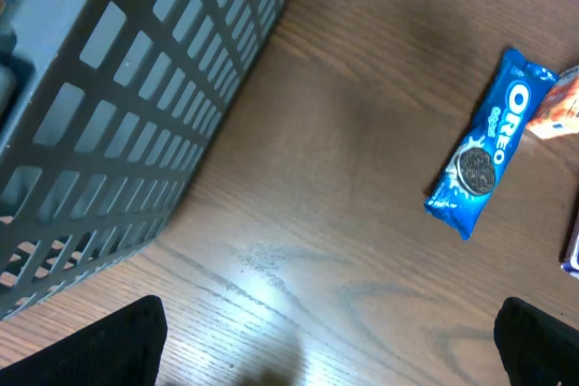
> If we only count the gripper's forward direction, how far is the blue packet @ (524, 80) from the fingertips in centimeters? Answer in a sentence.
Measured along the approach axis, the fingertips are short of the blue packet @ (524, 80) by 29.6 cm.
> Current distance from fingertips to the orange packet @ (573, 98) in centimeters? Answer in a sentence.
The straight-line distance between the gripper tips and the orange packet @ (573, 98) is 34.5 cm.
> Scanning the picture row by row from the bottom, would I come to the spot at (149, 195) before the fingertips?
No.
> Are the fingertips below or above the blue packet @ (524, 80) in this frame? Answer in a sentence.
In the frame, the fingertips are below the blue packet @ (524, 80).
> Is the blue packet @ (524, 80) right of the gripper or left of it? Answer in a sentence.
Relative to the gripper, the blue packet @ (524, 80) is on the right.
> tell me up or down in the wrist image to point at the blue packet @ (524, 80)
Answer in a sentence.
Aiming the end effector at the blue packet @ (524, 80) requires, in the camera image, a move up.
